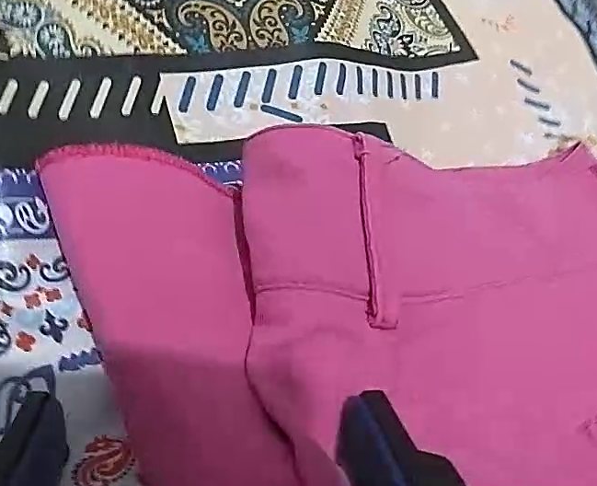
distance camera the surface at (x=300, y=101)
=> 20.0 cm
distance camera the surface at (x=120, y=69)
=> 16.9 cm
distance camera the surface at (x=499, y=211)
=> 19.3 cm
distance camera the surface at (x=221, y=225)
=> 14.3 cm
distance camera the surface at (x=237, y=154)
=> 18.4 cm
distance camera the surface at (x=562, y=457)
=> 14.6 cm
